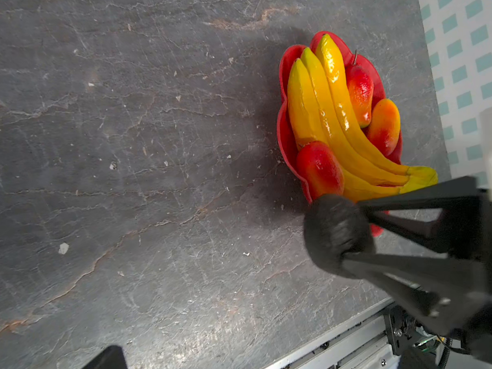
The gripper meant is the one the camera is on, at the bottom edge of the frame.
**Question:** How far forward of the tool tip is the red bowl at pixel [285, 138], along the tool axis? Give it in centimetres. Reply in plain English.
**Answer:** The remaining forward travel before the fingers are even with the red bowl at pixel [285, 138] is 24.1 centimetres.

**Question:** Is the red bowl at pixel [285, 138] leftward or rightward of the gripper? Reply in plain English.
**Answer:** With respect to the fingers, the red bowl at pixel [285, 138] is located on the right.

